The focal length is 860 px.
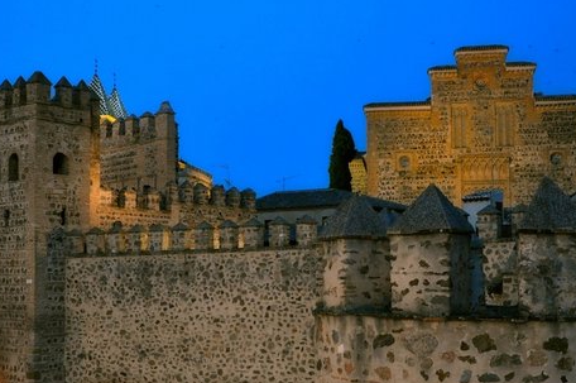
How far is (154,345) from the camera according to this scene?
18.6 meters

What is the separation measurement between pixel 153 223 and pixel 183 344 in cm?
468

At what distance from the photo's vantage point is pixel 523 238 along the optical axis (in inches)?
234

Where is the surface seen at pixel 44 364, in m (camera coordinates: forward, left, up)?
(19.38, 5.57, -3.96)

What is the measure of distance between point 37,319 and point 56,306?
1.82 feet

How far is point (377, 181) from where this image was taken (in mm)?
37923

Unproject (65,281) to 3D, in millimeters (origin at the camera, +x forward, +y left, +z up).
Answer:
(19904, 5217, -2097)

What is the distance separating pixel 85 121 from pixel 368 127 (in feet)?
64.1

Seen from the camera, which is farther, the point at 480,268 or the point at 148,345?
the point at 148,345

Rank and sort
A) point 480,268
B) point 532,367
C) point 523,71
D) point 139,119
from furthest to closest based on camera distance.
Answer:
point 523,71 > point 139,119 > point 480,268 > point 532,367

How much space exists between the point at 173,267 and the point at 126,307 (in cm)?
162

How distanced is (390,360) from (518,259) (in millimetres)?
1129

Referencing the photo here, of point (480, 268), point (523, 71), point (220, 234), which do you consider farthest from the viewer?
point (523, 71)

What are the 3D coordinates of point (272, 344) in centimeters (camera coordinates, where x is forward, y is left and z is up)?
(1699, 31, -304)

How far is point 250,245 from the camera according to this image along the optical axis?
57.2ft

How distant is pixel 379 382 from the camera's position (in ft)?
20.0

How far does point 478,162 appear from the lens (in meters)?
37.2

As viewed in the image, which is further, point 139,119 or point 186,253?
point 139,119

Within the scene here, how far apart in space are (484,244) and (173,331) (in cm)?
765

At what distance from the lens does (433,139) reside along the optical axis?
3780 cm

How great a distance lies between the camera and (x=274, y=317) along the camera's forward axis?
55.7ft

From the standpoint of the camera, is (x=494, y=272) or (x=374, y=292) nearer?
(x=374, y=292)

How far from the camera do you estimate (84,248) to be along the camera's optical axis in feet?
65.6
